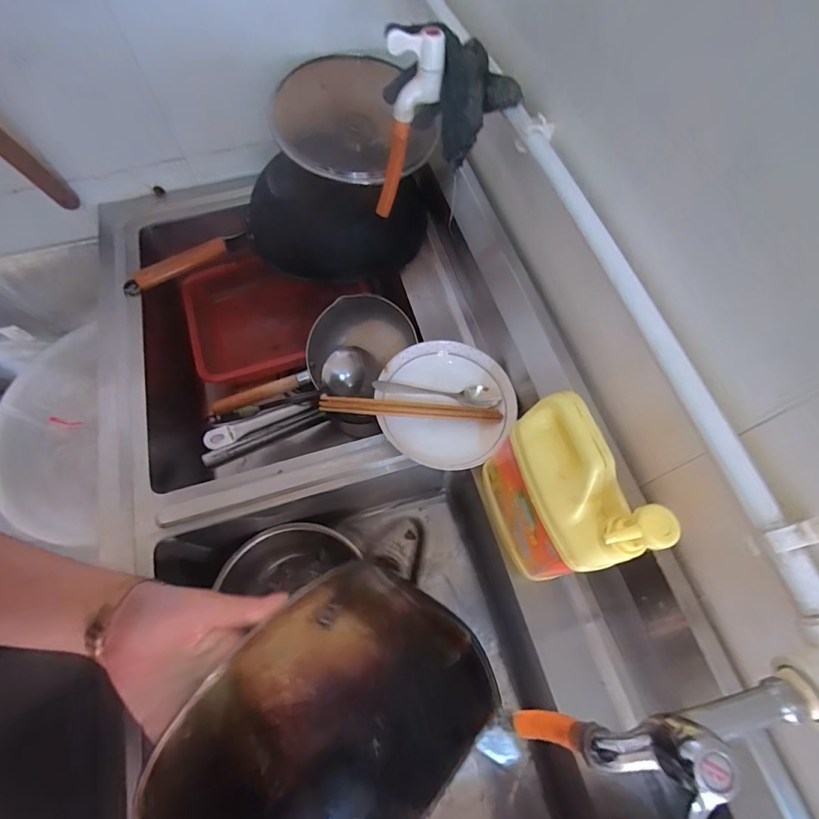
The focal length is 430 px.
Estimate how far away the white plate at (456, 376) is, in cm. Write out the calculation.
Edges: (377, 416), (518, 416)
Real span ≈ 19.3 cm
Span in the image = 518 − 377 = 141 px
Depth = focal length × real span ÷ span in the image = 430 × 19.3 ÷ 141 = 58.9 cm
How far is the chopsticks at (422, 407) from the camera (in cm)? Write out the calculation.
Edges: (317, 404), (502, 414)
Real span ≈ 24.3 cm
Span in the image = √((502 − 317)² + (414 − 404)²) = 185 px
Depth = focal length × real span ÷ span in the image = 430 × 24.3 ÷ 185 = 56.5 cm
